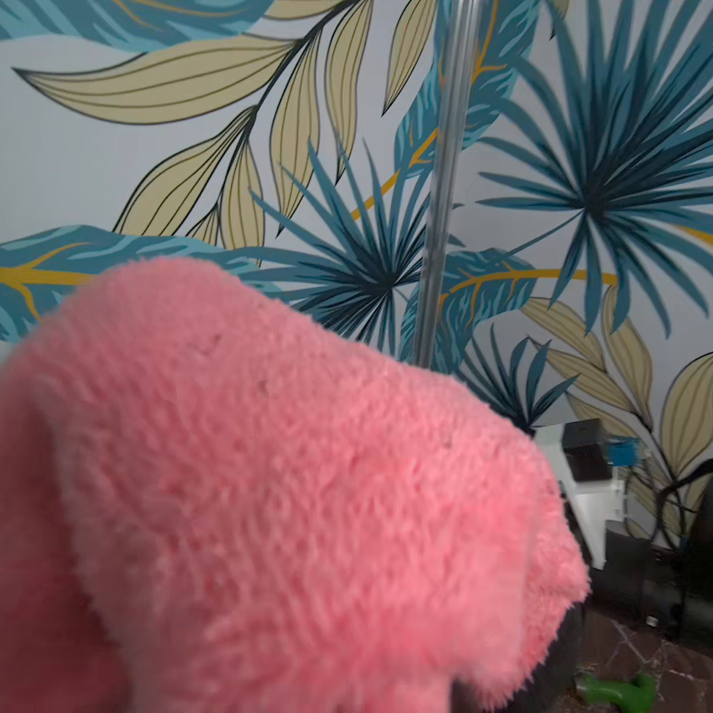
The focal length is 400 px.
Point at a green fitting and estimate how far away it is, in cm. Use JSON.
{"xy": [620, 691], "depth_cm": 48.8}
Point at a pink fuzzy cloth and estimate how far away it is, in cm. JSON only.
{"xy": [224, 451], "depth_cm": 5.3}
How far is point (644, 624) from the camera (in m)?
0.28
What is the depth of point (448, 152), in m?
0.71
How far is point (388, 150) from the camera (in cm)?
63.8
